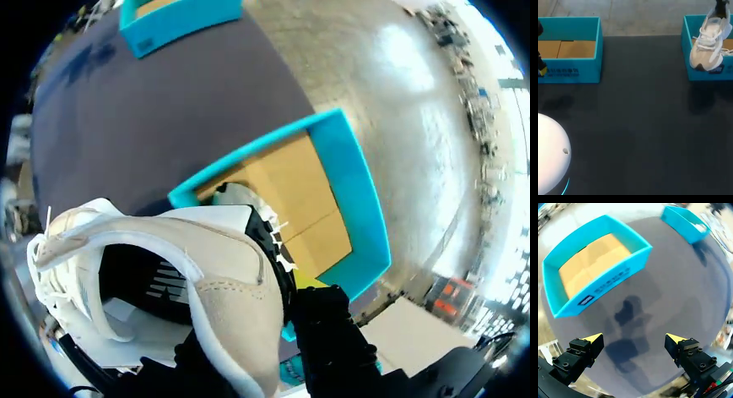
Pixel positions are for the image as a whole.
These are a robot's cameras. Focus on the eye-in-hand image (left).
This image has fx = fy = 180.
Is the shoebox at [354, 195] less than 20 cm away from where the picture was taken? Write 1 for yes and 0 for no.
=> 0
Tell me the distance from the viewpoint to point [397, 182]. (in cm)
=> Maybe 148.7 cm.
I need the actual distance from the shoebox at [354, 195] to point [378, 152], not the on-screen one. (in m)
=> Straight line: 1.414 m.
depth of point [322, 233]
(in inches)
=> 16.7 in.
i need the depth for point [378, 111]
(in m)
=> 1.344 m, roughly.
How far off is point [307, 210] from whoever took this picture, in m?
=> About 0.407 m from the camera.
